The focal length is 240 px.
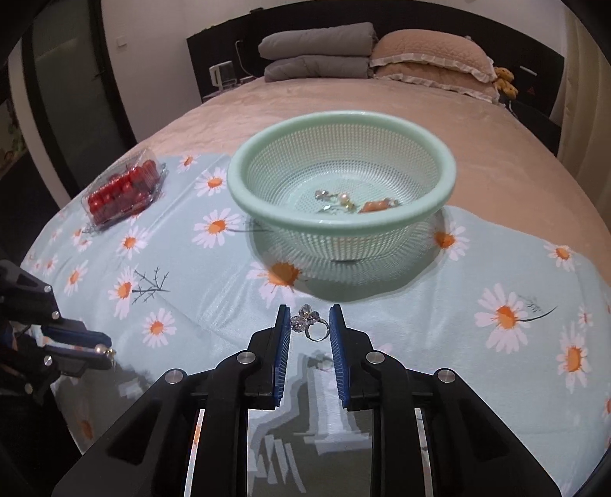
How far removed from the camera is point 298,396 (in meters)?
0.14

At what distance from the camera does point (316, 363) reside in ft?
0.51

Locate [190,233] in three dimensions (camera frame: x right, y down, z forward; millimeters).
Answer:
(-134, -18, 257)

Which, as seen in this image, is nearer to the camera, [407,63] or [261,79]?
[407,63]

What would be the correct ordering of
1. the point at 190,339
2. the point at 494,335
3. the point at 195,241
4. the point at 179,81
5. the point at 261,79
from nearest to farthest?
the point at 494,335 < the point at 190,339 < the point at 195,241 < the point at 261,79 < the point at 179,81

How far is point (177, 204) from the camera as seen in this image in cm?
29.6

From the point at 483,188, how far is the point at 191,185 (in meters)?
0.42

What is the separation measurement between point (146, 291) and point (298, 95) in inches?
29.57

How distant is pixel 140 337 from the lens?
0.571ft

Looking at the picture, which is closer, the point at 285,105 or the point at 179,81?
the point at 285,105

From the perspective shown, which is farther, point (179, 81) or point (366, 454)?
point (179, 81)

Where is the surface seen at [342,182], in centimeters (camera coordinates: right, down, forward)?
(4.6, -8.1, 28.5)

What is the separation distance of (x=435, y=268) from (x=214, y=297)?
7.71 inches

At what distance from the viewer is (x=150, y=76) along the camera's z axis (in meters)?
1.25

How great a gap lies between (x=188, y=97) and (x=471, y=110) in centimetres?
221.9

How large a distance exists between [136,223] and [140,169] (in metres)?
0.10

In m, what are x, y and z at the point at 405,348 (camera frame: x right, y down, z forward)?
(0.073, 0.072, 0.151)

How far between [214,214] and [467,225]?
28.9cm

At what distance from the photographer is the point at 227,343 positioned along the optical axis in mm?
171

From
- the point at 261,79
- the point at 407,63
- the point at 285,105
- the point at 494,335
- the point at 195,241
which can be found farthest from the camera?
the point at 261,79

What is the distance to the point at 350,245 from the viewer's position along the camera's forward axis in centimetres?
17.1

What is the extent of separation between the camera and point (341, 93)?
0.67 metres

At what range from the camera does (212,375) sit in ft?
0.23
